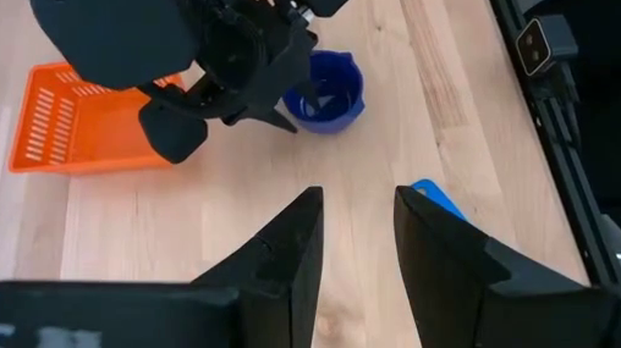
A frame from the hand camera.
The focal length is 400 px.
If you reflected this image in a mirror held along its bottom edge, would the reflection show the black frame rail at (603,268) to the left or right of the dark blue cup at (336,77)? right
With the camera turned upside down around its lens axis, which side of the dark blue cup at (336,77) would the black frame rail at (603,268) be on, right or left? left
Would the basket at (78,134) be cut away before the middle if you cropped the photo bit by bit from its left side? yes
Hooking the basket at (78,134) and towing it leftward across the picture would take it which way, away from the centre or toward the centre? away from the centre
